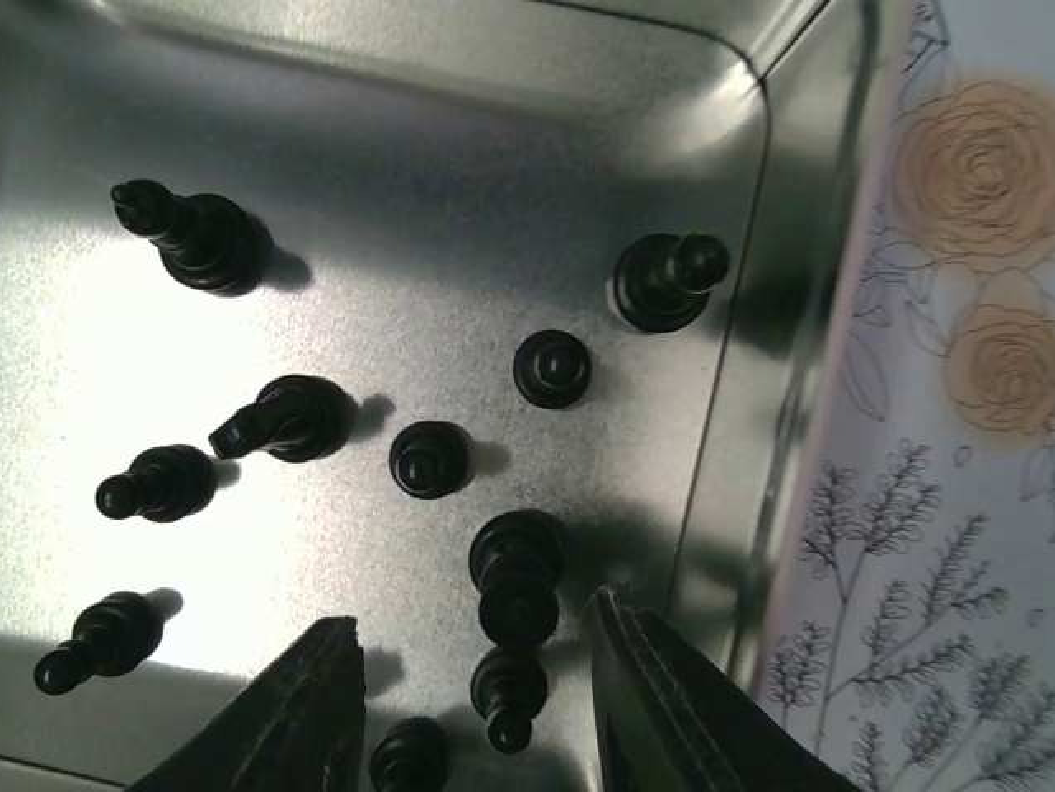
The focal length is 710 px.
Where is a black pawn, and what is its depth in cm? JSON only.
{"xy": [164, 490], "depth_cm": 13.8}
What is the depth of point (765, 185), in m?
0.144
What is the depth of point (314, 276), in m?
0.148
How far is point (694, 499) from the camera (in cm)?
14.6
